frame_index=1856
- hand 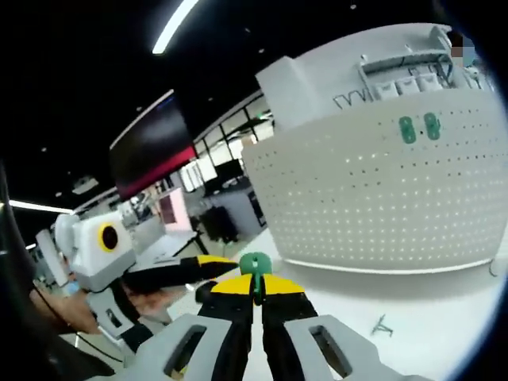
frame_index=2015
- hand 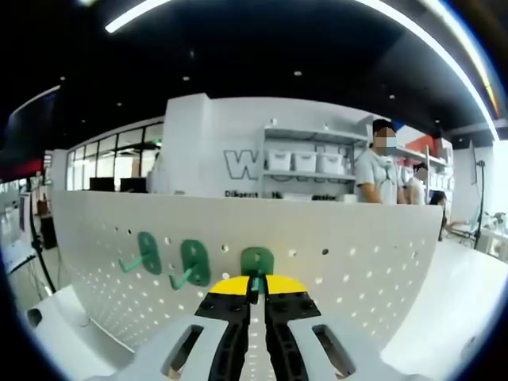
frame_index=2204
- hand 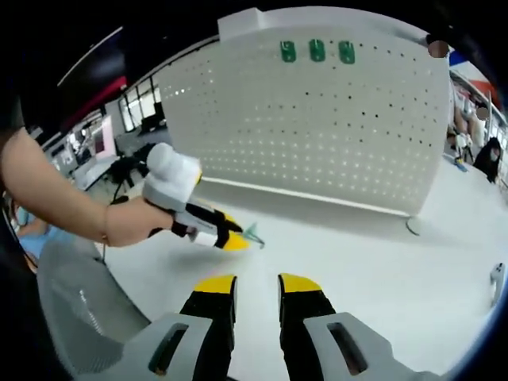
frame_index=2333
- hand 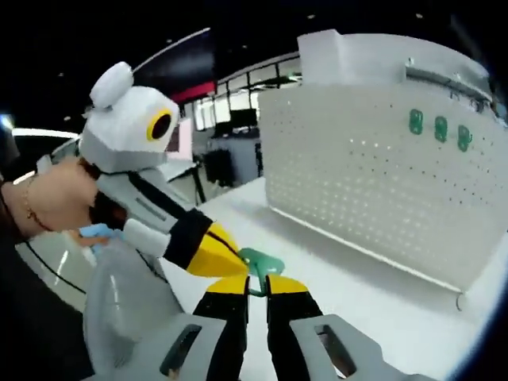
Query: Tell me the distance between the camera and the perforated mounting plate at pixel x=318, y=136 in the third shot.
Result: approximately 28.9 cm
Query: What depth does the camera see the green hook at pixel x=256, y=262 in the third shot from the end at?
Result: approximately 12.1 cm
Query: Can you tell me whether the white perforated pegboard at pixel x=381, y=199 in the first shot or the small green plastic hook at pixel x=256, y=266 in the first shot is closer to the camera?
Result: the small green plastic hook
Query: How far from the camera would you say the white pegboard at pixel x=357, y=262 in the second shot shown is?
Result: approximately 11.7 cm
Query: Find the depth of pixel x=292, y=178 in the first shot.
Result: approximately 37.2 cm
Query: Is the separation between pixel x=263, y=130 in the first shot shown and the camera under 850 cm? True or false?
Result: true
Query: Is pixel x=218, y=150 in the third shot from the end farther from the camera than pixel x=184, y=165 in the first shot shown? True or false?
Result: true
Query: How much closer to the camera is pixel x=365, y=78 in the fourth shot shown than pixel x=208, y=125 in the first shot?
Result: 293.6 cm
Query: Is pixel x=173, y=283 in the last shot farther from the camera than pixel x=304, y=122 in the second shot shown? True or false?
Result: false
